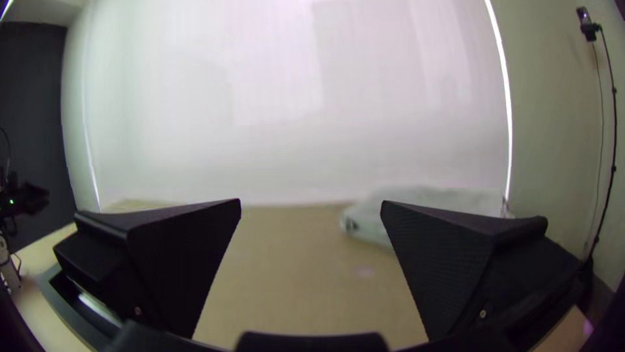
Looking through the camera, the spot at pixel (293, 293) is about 10 inches away.
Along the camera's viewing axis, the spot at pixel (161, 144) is 26 inches out.
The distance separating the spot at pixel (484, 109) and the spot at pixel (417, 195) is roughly 13 inches.
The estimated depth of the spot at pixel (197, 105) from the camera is 25 inches.
